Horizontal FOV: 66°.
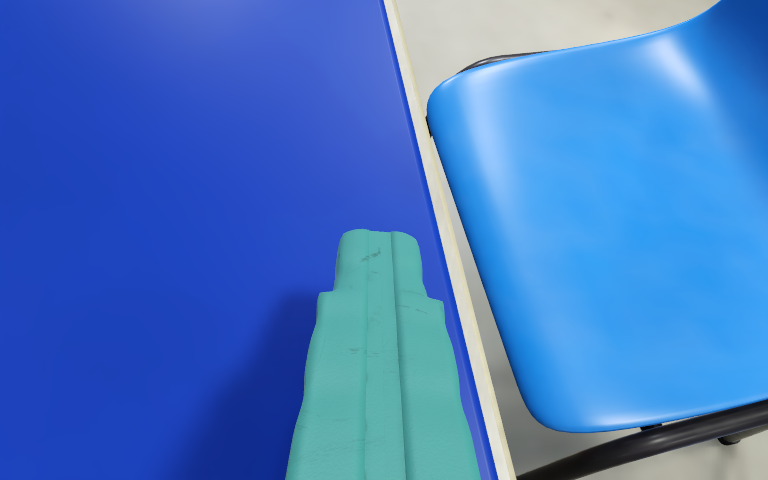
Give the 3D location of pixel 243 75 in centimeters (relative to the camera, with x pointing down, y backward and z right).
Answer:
(-6.5, -23.6, -5.6)

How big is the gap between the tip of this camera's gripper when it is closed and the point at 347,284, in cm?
3.6

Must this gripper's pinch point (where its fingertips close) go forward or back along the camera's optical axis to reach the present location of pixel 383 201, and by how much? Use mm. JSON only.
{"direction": "forward", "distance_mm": 47}

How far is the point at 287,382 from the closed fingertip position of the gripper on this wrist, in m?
0.05

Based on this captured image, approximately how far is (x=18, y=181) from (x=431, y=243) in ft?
0.48

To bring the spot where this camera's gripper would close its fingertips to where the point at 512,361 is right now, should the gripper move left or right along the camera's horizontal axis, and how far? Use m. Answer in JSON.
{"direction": "right", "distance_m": 0.128}

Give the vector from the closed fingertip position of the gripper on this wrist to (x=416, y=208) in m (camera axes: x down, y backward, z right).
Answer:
(-0.016, -0.047, 0.014)

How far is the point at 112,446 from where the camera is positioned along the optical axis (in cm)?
17.0

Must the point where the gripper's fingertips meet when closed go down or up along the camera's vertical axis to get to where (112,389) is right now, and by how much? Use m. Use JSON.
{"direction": "down", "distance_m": 0.040}

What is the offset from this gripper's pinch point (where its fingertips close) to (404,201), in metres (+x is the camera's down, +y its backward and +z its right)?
(-0.019, -0.048, 0.009)

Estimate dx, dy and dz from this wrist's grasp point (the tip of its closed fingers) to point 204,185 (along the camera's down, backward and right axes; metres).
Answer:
(-0.025, -0.044, -0.062)

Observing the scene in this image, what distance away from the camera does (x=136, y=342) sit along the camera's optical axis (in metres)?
0.18

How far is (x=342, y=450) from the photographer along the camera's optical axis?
0.09m

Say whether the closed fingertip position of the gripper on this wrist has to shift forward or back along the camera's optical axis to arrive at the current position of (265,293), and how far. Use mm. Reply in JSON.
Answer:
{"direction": "forward", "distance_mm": 27}

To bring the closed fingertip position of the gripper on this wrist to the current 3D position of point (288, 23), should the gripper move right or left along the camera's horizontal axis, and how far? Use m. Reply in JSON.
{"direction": "left", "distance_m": 0.039}

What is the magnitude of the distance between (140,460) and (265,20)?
0.580 feet

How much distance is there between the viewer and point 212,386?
18.1cm

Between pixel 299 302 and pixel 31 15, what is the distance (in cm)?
16.6

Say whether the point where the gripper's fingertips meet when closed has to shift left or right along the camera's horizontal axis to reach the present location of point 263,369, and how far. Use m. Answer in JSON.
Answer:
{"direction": "left", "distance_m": 0.036}

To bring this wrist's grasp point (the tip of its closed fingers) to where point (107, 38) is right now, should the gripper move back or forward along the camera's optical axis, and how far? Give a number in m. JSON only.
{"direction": "forward", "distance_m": 0.070}
